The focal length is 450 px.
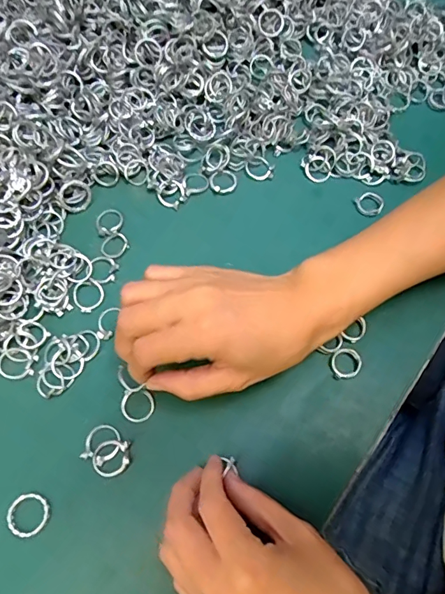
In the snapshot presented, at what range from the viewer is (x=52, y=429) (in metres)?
0.30

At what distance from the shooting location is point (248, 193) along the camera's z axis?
370 millimetres

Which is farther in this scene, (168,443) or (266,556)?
(168,443)

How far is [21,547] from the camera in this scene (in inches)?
10.70

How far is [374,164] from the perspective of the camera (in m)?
0.37

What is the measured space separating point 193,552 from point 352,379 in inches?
5.85

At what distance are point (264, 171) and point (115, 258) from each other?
142 millimetres

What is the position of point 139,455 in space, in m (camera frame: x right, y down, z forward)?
(-0.053, 0.101, 0.290)

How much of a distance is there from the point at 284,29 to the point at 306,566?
0.44 m

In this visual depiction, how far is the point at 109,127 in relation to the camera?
380 millimetres

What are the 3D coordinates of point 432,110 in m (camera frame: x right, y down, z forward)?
(0.188, -0.167, 0.403)

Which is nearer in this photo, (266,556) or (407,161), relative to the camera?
(266,556)

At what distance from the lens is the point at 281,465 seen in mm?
290

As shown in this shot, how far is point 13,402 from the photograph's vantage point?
0.30 m

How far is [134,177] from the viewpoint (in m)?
0.37

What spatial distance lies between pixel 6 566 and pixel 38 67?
0.36 metres

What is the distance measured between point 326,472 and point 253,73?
342 mm

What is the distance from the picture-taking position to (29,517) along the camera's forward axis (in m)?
0.27

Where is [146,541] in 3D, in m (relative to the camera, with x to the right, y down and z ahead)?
(-0.045, 0.146, 0.272)

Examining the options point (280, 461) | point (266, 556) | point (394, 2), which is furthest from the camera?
point (394, 2)

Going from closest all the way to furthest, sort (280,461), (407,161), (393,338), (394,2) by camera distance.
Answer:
(280,461) → (393,338) → (407,161) → (394,2)

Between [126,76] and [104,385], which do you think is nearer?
[104,385]

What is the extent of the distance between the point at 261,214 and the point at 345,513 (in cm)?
27.7
